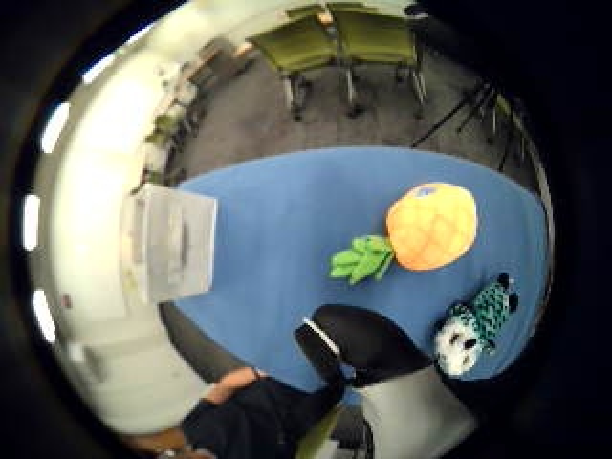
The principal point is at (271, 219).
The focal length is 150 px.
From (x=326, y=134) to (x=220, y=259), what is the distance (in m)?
1.089

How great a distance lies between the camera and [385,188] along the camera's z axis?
16.9cm

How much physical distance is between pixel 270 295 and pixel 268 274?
0.126ft

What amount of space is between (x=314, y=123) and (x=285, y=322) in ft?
4.173

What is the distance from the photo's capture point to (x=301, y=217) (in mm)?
232

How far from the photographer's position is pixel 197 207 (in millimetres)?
303

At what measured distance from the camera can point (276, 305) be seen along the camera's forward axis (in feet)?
0.771

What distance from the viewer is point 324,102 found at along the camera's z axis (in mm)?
993

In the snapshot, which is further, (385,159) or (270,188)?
(270,188)

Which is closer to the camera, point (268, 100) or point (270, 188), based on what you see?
point (270, 188)

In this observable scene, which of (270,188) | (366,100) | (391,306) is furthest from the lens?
(366,100)

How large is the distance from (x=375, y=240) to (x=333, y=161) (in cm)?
13.2

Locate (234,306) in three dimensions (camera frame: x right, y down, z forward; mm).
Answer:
(-82, 189, 285)

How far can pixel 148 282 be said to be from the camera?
0.202 m

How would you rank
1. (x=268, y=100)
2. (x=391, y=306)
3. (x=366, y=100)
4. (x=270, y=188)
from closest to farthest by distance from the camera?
(x=391, y=306) < (x=270, y=188) < (x=366, y=100) < (x=268, y=100)

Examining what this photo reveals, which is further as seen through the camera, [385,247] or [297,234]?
[297,234]

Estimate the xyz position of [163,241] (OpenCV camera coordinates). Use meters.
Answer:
(-0.202, 0.041, 0.234)

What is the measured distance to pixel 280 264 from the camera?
0.792ft

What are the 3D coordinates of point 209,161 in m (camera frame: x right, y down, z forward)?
(-0.766, -0.714, 1.653)

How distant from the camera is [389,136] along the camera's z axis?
71.5cm

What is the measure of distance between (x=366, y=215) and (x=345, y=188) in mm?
49

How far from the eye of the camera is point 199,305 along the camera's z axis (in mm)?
354

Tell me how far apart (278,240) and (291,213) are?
1.99 inches
